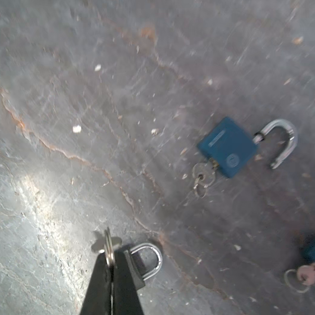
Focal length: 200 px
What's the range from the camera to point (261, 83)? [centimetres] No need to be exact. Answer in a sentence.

In this image, the depth of point (261, 83) is roughly 21 centimetres.

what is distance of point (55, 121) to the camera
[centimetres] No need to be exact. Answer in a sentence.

The z-distance from the camera to point (55, 121) is 18 centimetres.

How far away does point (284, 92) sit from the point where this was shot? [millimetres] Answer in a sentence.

Point (284, 92) appears at a camera distance of 218 millimetres.

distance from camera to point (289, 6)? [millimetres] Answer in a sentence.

Along the camera's viewing axis, point (289, 6) is 226 millimetres out.

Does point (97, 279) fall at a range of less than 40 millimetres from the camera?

no

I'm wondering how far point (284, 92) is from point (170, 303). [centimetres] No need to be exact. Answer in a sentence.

The segment joining point (170, 303) and point (284, 92) has a length of 21 centimetres.

